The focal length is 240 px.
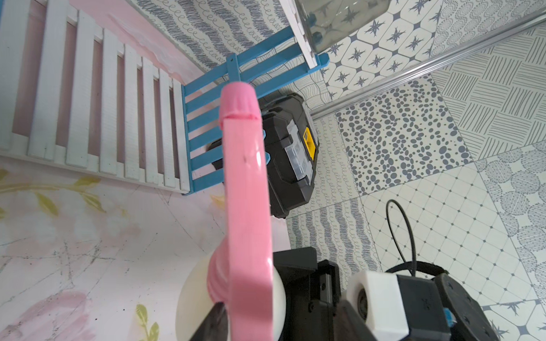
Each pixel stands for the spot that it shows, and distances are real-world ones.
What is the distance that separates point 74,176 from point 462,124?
3.082ft

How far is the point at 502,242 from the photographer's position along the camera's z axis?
614 millimetres

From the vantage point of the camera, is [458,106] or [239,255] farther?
[458,106]

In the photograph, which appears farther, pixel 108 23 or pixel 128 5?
pixel 128 5

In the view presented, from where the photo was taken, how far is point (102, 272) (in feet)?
0.90

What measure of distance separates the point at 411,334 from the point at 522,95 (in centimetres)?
90.0

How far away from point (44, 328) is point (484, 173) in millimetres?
940

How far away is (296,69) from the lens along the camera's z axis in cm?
38.0

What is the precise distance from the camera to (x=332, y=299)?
0.20 metres

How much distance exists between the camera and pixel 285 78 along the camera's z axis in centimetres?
38.7

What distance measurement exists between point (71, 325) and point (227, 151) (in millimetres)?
278

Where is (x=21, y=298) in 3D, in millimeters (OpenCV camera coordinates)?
(-217, 105, 212)

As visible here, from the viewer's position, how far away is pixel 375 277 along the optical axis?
134mm

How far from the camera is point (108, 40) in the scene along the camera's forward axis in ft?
1.18

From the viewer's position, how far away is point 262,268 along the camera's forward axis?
0.245 feet

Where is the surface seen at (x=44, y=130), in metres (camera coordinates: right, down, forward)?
(-0.229, -0.037, 0.251)

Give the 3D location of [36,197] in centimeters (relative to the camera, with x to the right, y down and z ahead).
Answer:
(-23.1, 2.5, 24.3)

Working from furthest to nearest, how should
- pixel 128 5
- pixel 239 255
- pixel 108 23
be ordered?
pixel 128 5 > pixel 108 23 > pixel 239 255

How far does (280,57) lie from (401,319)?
0.38 m

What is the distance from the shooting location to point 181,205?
413 millimetres

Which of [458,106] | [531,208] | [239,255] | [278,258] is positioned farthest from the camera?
[458,106]

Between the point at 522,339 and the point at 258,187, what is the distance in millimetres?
876

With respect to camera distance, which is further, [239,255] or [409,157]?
[409,157]
